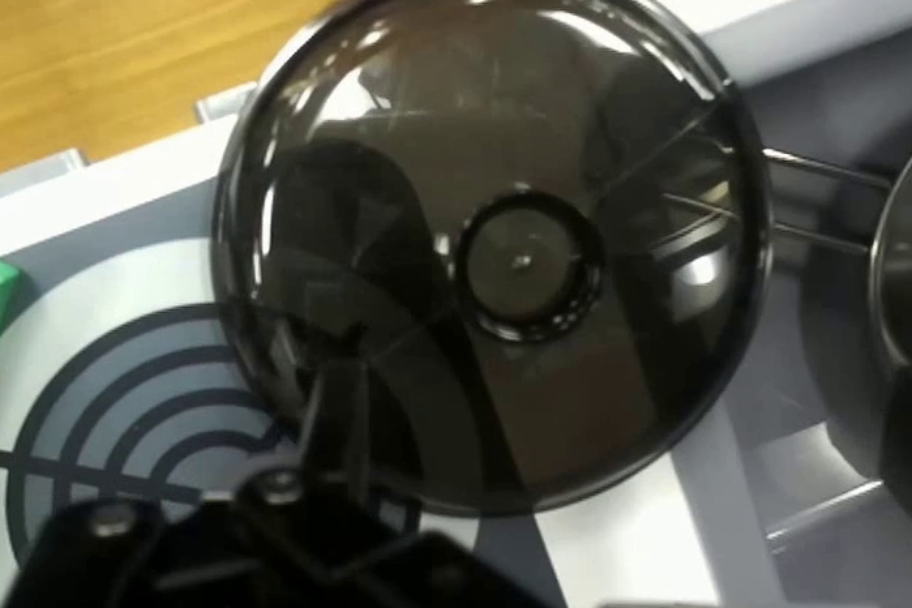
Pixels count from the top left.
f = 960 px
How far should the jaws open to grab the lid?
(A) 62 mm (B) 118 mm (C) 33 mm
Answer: (B) 118 mm
